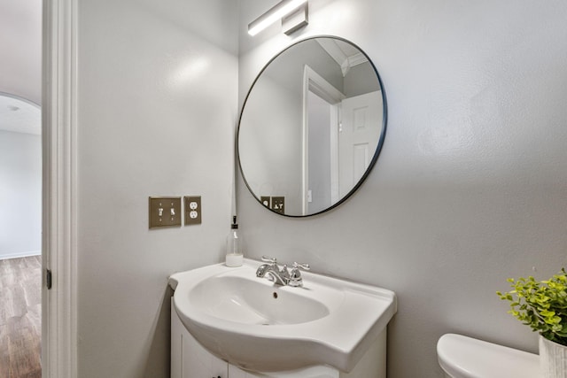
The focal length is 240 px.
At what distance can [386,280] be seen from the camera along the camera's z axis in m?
0.80

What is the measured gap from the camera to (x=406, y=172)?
0.77 meters

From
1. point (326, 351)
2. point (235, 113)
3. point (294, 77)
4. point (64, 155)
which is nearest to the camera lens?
point (326, 351)

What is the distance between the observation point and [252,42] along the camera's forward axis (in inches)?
48.8

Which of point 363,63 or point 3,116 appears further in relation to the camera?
point 3,116

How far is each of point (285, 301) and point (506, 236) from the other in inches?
27.2

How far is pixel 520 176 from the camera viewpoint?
1.98 ft

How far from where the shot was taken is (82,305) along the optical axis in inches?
31.3

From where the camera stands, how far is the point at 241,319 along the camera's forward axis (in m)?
0.93

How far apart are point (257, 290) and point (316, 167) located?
56 centimetres

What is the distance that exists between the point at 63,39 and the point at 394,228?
124cm

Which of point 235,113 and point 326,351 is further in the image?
point 235,113

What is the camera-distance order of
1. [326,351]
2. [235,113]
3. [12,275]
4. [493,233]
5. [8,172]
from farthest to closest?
[8,172] > [12,275] > [235,113] > [493,233] > [326,351]

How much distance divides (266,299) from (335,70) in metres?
0.95

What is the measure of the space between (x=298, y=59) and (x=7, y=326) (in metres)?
3.23

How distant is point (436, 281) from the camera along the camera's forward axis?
71 cm

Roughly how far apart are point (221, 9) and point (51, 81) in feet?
2.88

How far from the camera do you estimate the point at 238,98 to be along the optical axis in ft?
4.26

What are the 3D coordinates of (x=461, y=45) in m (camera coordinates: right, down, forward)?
(0.52, -0.42, 0.69)

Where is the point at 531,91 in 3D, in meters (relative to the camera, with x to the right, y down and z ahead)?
(0.63, -0.25, 0.60)

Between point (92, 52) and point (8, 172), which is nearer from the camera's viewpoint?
point (92, 52)

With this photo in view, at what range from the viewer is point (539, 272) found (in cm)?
58

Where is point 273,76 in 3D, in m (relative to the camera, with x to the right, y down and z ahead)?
(-0.05, -0.55, 1.15)
